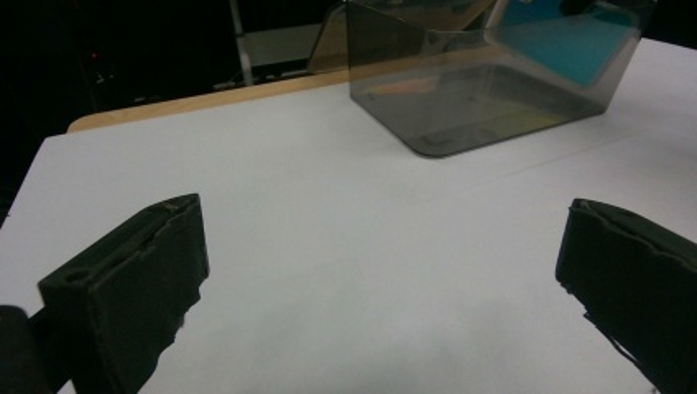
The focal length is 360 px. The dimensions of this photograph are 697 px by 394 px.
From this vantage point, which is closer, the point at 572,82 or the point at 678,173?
the point at 678,173

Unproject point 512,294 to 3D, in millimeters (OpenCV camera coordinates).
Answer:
(88, 52, 191)

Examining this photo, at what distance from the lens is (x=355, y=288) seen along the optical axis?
0.197 m

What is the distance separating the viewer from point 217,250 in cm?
22.3

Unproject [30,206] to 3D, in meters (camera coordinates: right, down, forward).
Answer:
(-0.238, 0.006, 0.264)

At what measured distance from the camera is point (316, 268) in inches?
8.24

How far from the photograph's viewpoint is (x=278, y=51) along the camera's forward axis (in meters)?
1.707

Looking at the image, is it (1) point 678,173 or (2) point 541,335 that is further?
(1) point 678,173

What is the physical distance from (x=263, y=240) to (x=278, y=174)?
7.4 cm

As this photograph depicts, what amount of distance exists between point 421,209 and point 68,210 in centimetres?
25.5

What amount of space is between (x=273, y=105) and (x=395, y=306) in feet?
0.915

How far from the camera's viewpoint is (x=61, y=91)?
1.077 meters

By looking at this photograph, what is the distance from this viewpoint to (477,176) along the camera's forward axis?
0.906 feet

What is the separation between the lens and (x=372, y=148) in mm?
315

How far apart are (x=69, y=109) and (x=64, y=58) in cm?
15.3

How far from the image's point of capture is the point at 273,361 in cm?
16.5

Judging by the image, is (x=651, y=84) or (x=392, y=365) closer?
(x=392, y=365)
